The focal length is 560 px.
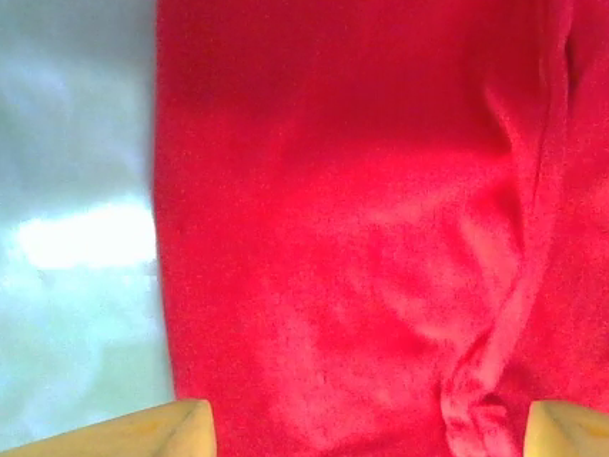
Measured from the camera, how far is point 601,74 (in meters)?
0.154

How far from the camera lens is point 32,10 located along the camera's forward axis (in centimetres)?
11.3

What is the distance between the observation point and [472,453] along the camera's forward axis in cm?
21.3

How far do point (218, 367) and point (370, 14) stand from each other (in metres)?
0.104

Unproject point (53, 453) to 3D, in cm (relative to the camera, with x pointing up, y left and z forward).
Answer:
(-2.9, 3.2, 7.6)

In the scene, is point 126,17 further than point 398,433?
No

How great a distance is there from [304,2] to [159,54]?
0.035 metres

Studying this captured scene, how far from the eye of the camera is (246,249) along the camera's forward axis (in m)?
0.150

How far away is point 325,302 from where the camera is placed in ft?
0.543

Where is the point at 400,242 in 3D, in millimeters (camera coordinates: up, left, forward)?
(-4, -28, 163)

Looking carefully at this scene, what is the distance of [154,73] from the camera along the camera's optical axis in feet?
0.411

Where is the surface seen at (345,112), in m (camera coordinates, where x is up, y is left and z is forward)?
(0.029, -0.011, 0.141)

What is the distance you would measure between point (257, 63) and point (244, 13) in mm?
11

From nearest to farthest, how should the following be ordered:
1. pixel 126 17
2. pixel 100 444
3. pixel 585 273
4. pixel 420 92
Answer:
pixel 100 444, pixel 126 17, pixel 420 92, pixel 585 273

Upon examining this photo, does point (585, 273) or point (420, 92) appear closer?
point (420, 92)

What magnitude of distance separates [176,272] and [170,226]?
0.042 ft

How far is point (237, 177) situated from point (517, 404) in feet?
0.475

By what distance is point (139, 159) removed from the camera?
0.434 ft

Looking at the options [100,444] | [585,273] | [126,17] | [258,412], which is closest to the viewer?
[100,444]

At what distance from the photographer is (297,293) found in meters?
0.161

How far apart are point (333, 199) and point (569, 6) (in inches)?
3.24

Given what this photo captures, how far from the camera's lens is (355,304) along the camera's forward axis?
17.0 centimetres

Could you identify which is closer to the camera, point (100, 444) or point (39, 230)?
point (100, 444)
